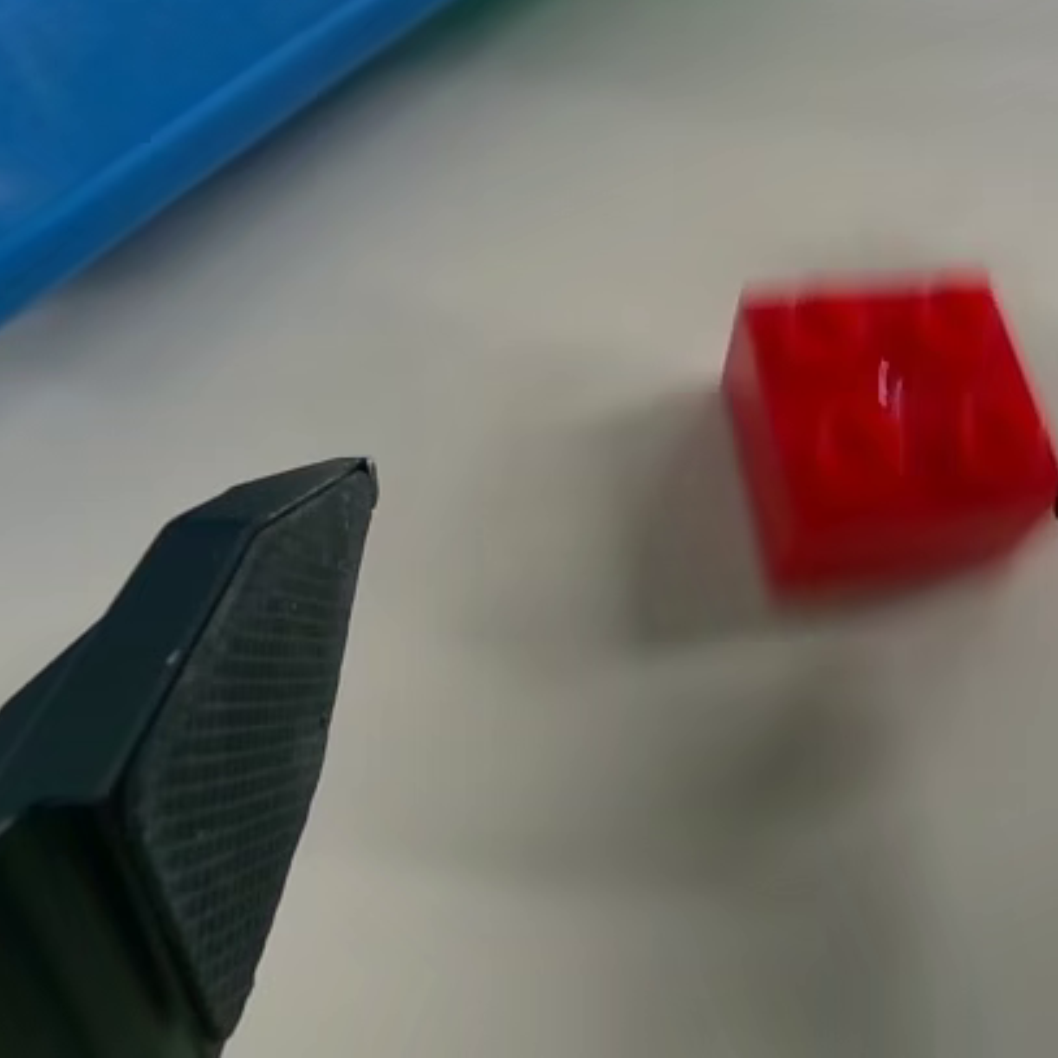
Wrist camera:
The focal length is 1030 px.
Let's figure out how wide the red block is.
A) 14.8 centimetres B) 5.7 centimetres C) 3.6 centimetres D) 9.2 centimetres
C
